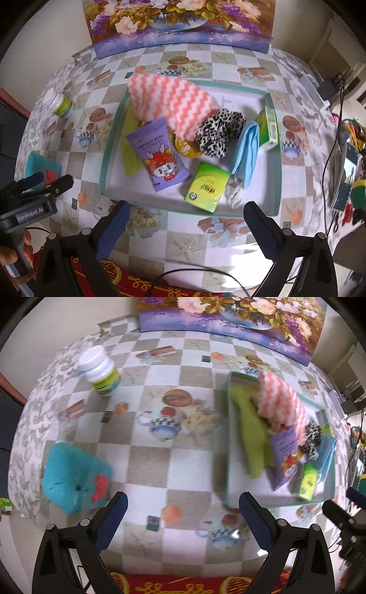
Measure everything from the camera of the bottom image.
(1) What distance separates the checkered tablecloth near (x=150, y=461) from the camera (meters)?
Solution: 0.214 m
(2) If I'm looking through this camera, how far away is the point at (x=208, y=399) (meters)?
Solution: 0.239 m
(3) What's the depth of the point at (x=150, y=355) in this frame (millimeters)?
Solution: 268 mm
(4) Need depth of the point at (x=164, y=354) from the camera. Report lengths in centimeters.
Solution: 26.8 cm
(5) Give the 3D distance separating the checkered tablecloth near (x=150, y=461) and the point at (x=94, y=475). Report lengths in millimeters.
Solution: 91 mm
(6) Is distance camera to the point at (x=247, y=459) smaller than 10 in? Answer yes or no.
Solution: yes
